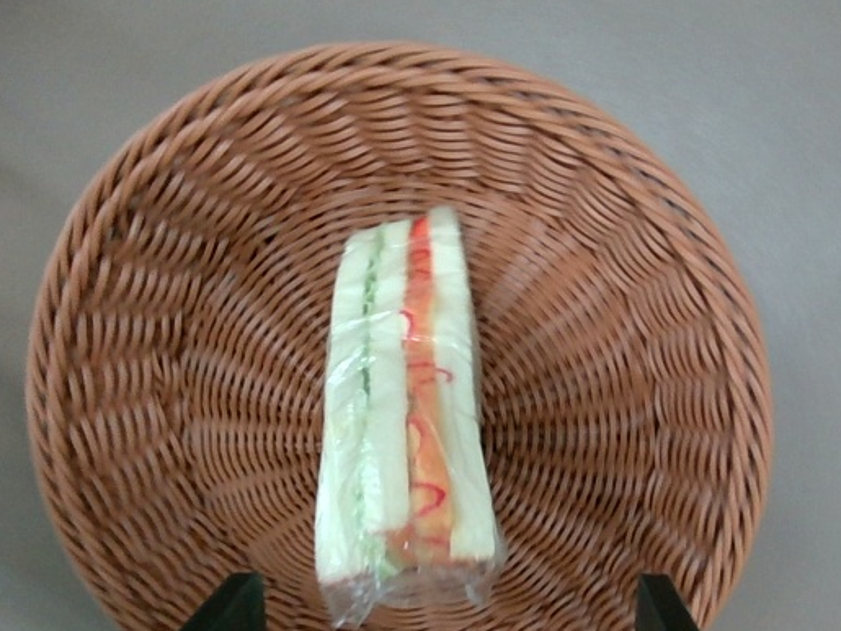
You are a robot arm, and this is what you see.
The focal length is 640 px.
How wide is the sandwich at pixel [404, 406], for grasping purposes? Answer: Around 5.1 cm.
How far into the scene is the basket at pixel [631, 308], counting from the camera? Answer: Around 26.9 cm.
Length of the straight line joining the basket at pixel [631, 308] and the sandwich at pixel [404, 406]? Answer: Around 11.6 cm.
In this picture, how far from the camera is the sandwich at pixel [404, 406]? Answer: Around 20.1 cm.
